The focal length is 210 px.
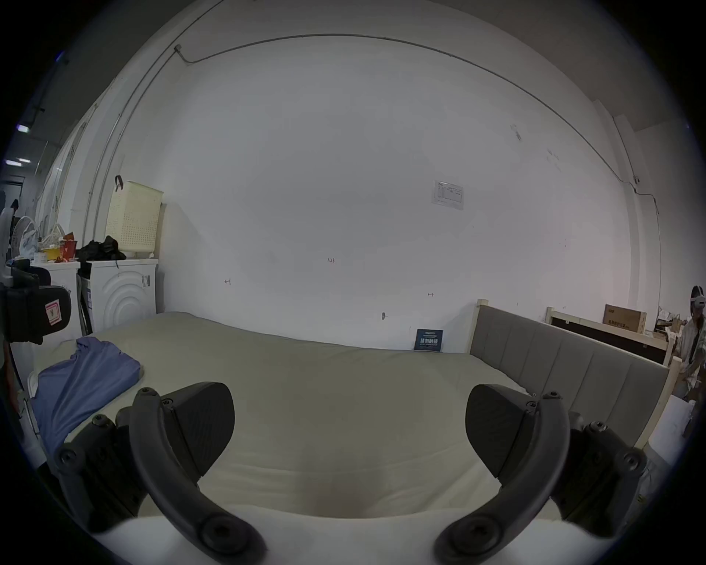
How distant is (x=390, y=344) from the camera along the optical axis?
3.905ft

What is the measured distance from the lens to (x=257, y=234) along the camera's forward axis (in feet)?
3.718

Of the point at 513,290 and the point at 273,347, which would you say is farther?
the point at 513,290

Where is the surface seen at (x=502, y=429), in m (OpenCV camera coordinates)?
(0.055, 0.054, 0.051)

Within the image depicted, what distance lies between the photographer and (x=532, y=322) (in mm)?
669

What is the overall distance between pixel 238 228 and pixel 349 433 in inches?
47.57

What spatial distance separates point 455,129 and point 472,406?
1681mm

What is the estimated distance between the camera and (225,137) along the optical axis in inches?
42.09

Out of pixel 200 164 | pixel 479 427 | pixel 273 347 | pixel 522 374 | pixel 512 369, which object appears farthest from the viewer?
pixel 200 164

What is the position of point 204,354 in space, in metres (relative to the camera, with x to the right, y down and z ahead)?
(-0.622, 0.299, 0.701)

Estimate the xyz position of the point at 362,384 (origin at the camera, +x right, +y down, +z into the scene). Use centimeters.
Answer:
(3.6, 38.1, 72.3)

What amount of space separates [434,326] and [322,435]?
3.145ft

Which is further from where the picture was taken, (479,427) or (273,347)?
(273,347)

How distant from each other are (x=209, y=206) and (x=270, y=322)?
34.48 inches

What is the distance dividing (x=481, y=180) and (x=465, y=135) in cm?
36.6

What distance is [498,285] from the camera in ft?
3.899

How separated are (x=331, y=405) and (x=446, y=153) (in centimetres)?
151.2

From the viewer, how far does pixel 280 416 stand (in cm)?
47.5

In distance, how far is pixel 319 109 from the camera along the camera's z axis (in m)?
1.077

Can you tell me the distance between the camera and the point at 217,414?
2.49 inches

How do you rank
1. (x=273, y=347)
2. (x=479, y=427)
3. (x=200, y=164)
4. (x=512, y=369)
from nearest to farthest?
(x=479, y=427)
(x=512, y=369)
(x=273, y=347)
(x=200, y=164)

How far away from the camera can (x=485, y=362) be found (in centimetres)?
91.8

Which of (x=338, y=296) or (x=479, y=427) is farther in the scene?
(x=338, y=296)
